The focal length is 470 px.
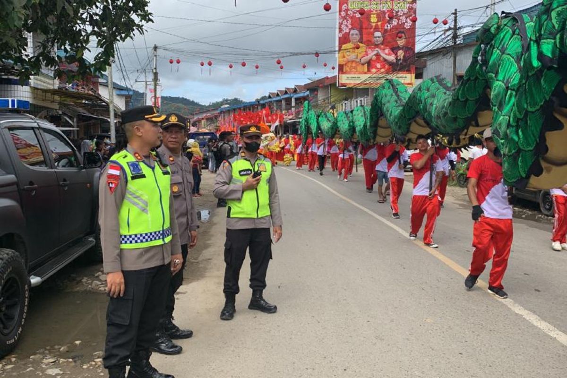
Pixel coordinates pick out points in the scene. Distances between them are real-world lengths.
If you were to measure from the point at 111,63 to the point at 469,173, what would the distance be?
555 centimetres

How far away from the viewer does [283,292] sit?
16.7 feet

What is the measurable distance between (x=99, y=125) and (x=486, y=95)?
31737mm

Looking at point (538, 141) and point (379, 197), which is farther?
point (379, 197)

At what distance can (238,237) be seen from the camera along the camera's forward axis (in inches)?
171

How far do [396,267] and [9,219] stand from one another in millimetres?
4324

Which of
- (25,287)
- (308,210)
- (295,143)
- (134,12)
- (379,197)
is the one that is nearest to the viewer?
(25,287)

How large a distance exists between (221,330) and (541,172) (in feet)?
10.1

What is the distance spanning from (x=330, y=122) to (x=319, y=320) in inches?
675

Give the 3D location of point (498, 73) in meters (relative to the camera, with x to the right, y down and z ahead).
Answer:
(2.22, -1.18, 4.86)

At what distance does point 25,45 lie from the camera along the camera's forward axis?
6293 millimetres

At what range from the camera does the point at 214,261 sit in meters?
6.51

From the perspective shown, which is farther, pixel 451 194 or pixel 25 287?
pixel 451 194

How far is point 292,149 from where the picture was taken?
32938 mm

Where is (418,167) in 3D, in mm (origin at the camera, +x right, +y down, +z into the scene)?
(2110, -344, 7375)

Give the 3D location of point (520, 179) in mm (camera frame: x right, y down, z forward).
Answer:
(2130, -87, 4230)

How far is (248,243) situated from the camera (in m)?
4.42

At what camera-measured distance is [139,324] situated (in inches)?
118

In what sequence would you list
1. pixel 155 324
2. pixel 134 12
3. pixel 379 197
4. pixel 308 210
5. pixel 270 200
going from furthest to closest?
1. pixel 379 197
2. pixel 308 210
3. pixel 134 12
4. pixel 270 200
5. pixel 155 324

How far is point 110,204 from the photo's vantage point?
2.67 metres

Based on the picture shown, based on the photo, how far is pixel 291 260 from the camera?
6438 mm

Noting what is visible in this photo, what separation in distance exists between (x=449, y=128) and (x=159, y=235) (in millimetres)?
5621

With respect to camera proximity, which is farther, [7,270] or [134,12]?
[134,12]
